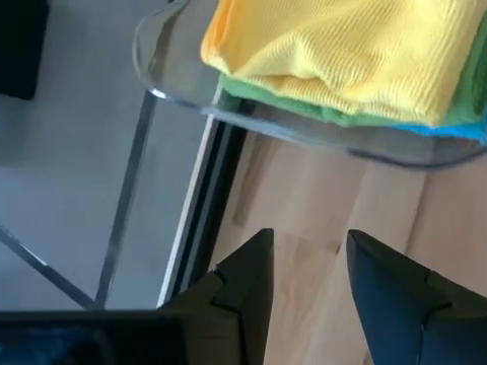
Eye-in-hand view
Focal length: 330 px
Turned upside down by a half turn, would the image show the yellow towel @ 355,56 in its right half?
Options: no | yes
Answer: no
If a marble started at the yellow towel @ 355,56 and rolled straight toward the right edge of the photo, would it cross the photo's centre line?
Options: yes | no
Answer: no
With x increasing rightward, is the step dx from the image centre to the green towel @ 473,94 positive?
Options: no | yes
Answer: yes
